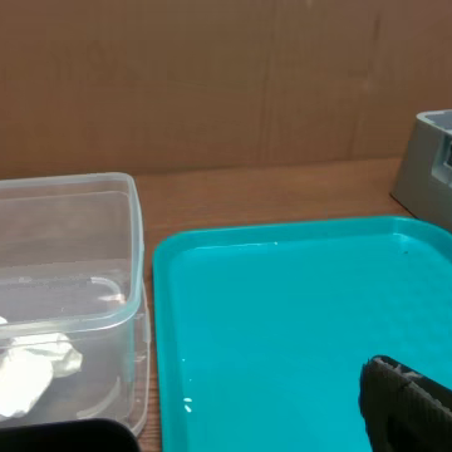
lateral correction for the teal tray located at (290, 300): right
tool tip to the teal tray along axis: 22.1cm
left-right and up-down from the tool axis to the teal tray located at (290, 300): right by 10.6cm; down by 14.2cm
